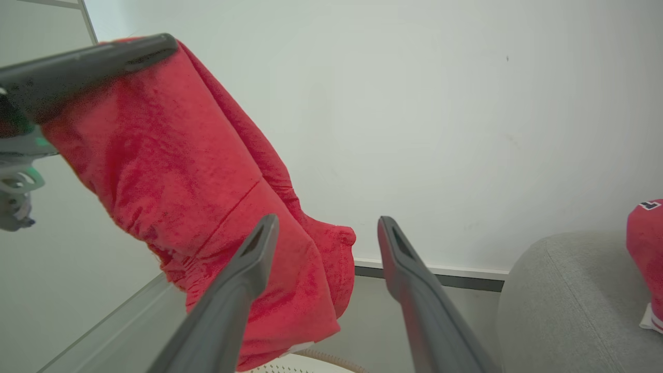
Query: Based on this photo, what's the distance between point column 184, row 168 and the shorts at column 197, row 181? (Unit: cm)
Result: 1.1 centimeters
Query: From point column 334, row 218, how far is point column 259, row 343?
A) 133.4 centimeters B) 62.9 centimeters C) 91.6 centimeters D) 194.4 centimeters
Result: B
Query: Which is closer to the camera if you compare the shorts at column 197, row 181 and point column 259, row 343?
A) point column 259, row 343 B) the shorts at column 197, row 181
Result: B
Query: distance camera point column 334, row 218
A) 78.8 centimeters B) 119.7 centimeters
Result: A
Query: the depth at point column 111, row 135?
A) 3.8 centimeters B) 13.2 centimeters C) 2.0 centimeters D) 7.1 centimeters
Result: B
